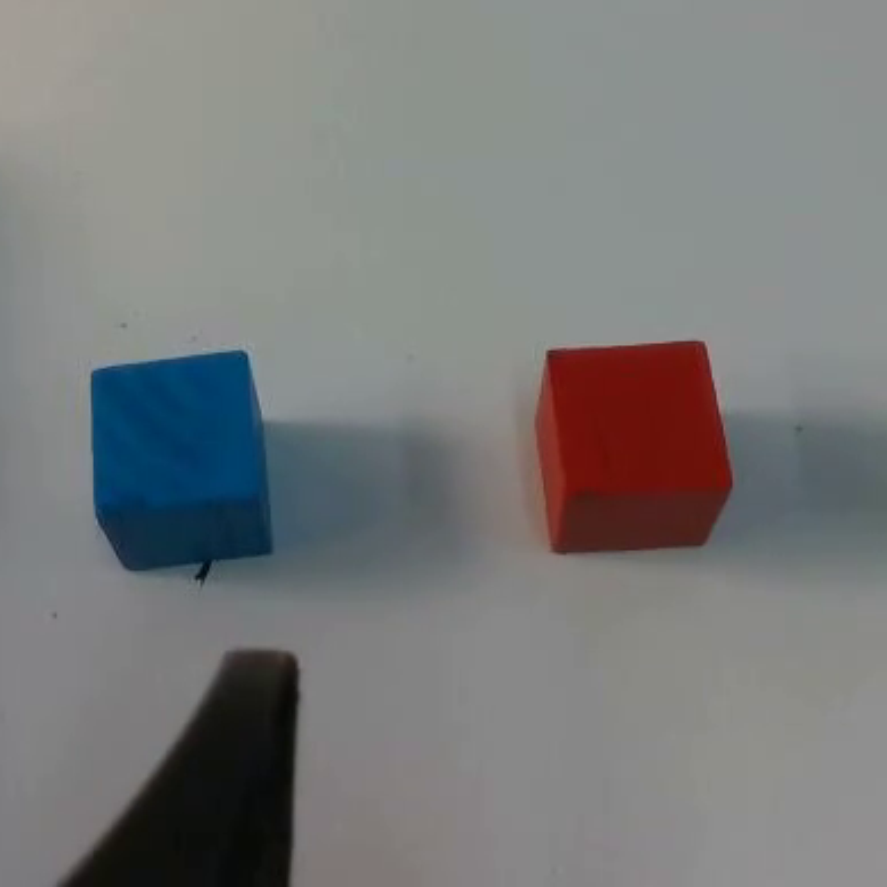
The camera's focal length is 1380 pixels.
The physical width of the blue cube at x=180, y=458 comes out to 4.9 centimetres.
Seen from the camera, the blue cube at x=180, y=458 lies at a depth of 40.1 centimetres.
The z-distance from the camera to the red cube at x=633, y=444 is 39.6 centimetres.
Measured point to point, the red cube at x=633, y=444 and the blue cube at x=180, y=458 are 13.0 centimetres apart.
